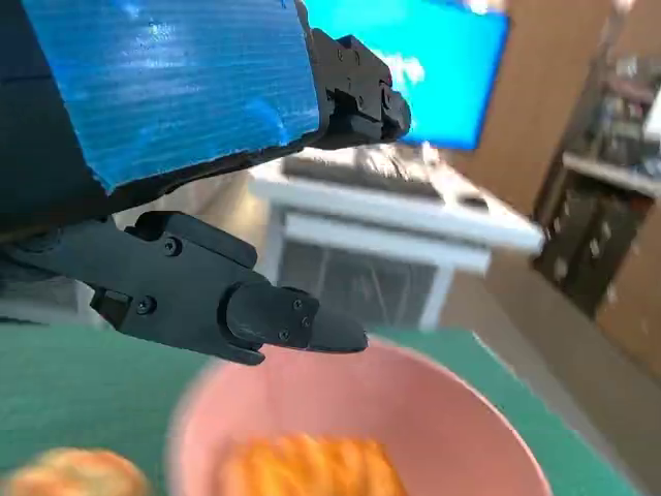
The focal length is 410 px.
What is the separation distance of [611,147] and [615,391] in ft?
5.69

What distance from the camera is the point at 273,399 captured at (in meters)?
0.28

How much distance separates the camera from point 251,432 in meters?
0.26

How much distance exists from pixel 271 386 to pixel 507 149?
3334 millimetres

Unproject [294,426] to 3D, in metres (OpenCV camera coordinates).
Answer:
(-0.025, 0.125, 0.288)

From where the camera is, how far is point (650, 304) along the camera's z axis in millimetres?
2003

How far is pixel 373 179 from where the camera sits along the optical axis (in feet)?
3.50

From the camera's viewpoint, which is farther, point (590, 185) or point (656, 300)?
point (590, 185)

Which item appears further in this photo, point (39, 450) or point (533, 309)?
point (533, 309)

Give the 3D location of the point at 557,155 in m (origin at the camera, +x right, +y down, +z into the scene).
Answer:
(1.774, -0.740, 3.128)

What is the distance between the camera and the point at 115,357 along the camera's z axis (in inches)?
14.32

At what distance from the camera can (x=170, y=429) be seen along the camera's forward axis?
0.31 m

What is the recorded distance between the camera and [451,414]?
0.29 m

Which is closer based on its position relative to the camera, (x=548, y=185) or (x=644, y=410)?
(x=644, y=410)

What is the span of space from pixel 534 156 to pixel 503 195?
372 millimetres

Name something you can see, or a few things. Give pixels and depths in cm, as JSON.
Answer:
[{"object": "bread", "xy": [304, 465], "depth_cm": 22.0}, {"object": "bowl", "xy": [434, 402], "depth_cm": 29.5}]

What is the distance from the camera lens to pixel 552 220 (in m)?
2.89

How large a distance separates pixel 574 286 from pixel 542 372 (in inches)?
41.78
